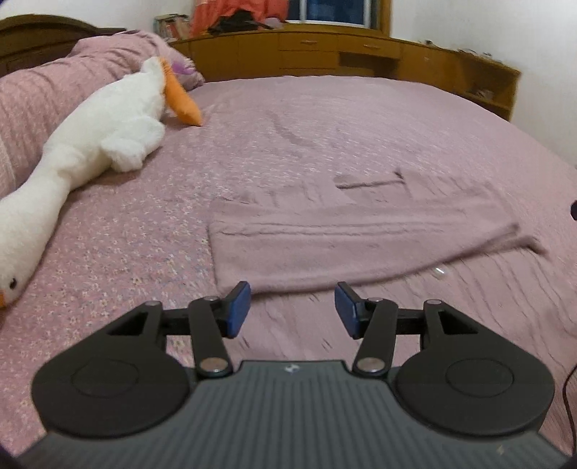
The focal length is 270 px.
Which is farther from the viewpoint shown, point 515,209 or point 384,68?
point 384,68

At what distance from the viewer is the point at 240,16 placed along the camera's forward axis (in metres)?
1.819

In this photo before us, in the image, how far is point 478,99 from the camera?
5.821 feet

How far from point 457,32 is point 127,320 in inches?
136.20

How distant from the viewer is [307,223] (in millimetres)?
336

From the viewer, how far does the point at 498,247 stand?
281 mm

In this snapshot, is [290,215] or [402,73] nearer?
[290,215]

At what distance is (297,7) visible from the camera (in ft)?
6.914

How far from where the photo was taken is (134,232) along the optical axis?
33.0 cm

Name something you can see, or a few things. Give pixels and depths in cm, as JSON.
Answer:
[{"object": "wooden cabinet", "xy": [343, 54], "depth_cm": 212.3}, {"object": "pink floral bedspread", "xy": [324, 126], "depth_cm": 64.0}, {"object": "mauve knitted garment", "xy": [343, 241], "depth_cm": 30.9}, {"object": "long white plush goose", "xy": [97, 144], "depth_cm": 41.3}]

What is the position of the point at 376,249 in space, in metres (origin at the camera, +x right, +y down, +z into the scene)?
(0.096, 0.031, 0.299)

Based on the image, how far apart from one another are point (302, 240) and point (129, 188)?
0.353 metres

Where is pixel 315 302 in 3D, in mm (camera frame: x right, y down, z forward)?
(21, 75, 243)

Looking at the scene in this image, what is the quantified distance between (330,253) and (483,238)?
8.69 inches

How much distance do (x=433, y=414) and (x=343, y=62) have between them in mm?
2684

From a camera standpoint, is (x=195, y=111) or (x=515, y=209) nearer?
(x=515, y=209)

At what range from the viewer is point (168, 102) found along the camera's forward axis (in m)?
0.682

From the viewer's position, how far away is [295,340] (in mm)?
213
